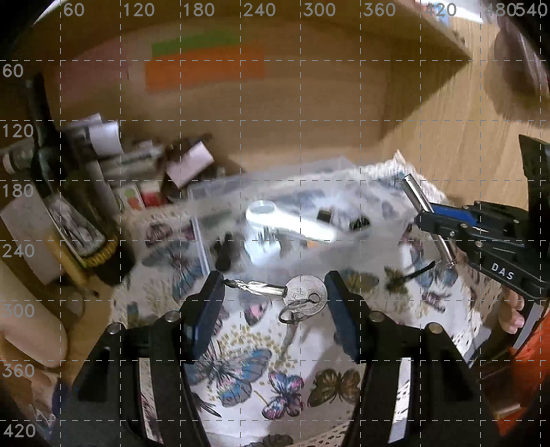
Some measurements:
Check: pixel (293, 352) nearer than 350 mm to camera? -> yes
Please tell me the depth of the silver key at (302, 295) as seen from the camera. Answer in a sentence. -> The distance from the camera to the silver key at (302, 295) is 117 mm.
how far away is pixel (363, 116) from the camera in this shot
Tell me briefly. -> In camera coordinates, pixel (363, 116) has a depth of 428 mm.
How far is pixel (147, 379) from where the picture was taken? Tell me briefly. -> The camera depth at pixel (147, 379) is 135 mm.
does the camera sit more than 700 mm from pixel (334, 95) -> no
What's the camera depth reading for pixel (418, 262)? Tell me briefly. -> From the lens, pixel (418, 262) is about 261 mm away.
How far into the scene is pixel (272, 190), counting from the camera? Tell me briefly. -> Pixel (272, 190) lies at roughly 375 mm from the camera.
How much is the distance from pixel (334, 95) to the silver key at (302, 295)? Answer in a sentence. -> The distance of pixel (334, 95) from the silver key at (302, 295) is about 417 mm.
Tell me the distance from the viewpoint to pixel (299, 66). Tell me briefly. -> The z-distance from the camera to pixel (299, 66) is 312 mm.
